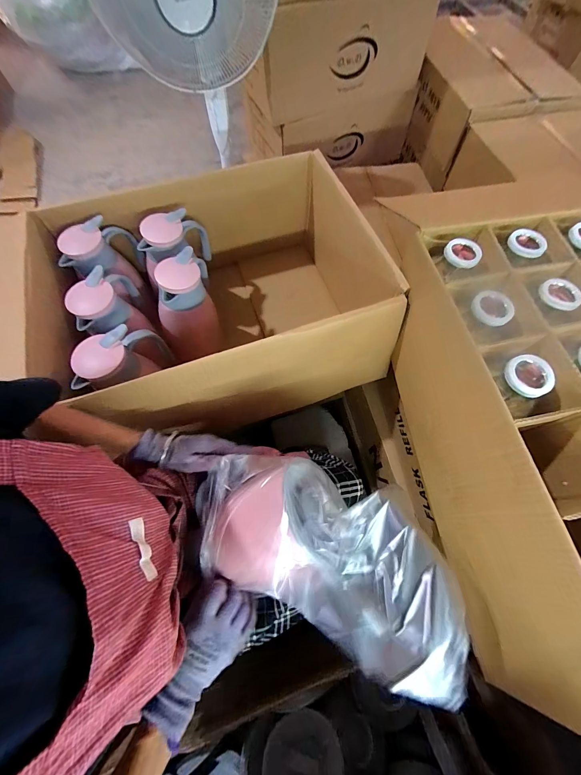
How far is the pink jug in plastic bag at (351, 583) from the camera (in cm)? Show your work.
Edges: (208, 476), (470, 643)
True size ≈ 39.0 cm
Size in the image = √((470 − 208)² + (643 − 476)²) = 311 px
Focal length ≈ 300 px
Depth = focal length × true size ÷ size in the image = 300 × 39.0 ÷ 311 = 37.6 cm
